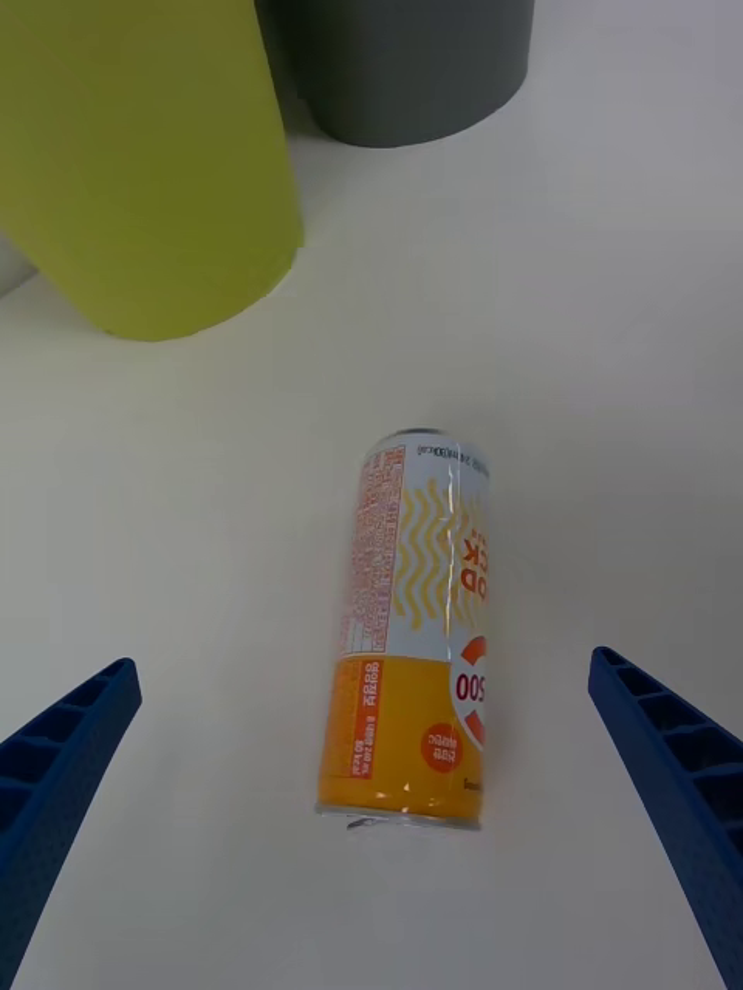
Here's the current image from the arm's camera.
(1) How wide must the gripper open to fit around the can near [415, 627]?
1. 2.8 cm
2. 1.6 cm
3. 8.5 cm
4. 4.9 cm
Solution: 4
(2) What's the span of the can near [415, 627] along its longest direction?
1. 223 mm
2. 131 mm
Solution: 2
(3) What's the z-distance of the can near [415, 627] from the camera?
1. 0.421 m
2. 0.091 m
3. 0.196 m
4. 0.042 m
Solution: 3
